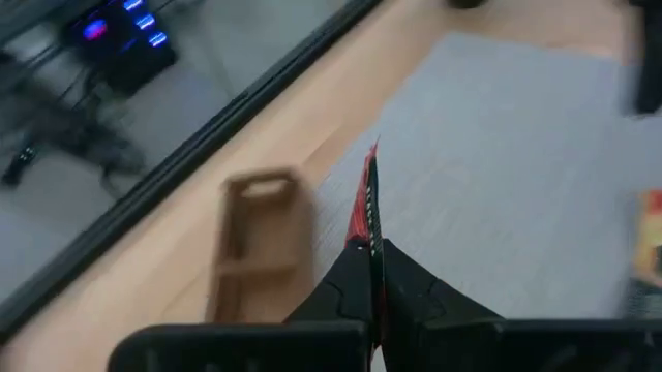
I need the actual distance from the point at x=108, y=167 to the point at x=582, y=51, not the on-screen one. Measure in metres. 1.655 metres.
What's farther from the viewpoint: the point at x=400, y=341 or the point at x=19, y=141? The point at x=19, y=141.
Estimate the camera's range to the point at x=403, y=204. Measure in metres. 0.327 metres.
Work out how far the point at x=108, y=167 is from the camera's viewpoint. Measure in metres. 1.444 metres.
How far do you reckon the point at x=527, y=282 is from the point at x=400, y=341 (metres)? 0.241 metres.
